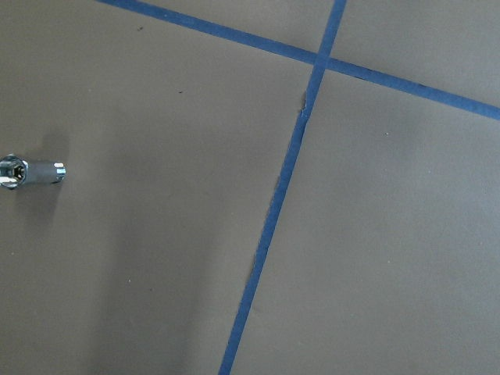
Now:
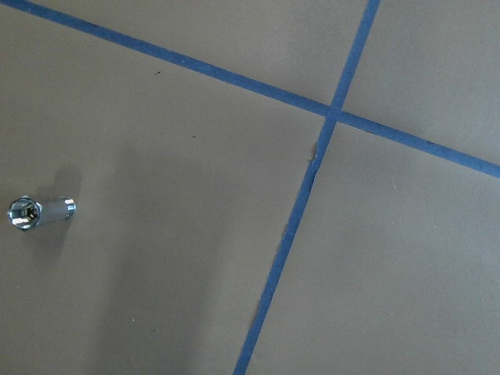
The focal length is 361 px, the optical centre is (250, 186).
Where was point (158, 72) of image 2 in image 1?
[141, 28]
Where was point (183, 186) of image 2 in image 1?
[173, 143]
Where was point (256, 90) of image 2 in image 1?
[241, 41]
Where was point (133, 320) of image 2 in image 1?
[130, 281]
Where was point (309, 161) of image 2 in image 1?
[299, 111]
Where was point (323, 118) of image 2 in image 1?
[312, 66]
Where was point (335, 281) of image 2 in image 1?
[330, 232]
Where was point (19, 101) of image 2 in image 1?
[1, 66]
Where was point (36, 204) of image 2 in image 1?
[22, 162]
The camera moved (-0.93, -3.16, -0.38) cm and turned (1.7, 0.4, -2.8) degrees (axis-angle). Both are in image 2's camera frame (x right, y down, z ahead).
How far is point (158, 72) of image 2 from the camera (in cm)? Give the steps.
Same point in image 1: (141, 28)
Lens distortion: small
With the camera's turn undone = (141, 28) rotated by (-1.7, -0.4, 2.8) degrees = (147, 35)
Shift in y = 35 - 72 = -37 px
Pixels from centre = 35 - 186 = -151 px
Depth = (focal length · move down - pixels from centre · move ahead) / shift = (361 · (-3.16) - (-151) · (-0.38)) / (-37) = (-1140.76 - 57.38) / (-37) = -1198.14 / (-37) = 32.4 cm
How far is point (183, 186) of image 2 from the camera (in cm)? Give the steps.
Same point in image 1: (173, 143)
Lens distortion: small
With the camera's turn undone = (173, 143) rotated by (-1.7, -0.4, 2.8) degrees = (173, 150)
Shift in y = 150 - 186 = -36 px
Pixels from centre = 150 - 186 = -36 px
Depth = (focal length · move down - pixels from centre · move ahead) / shift = (361 · (-3.16) - (-36) · (-0.38)) / (-36) = (-1140.76 - 13.68) / (-36) = -1154.44 / (-36) = 32.1 cm
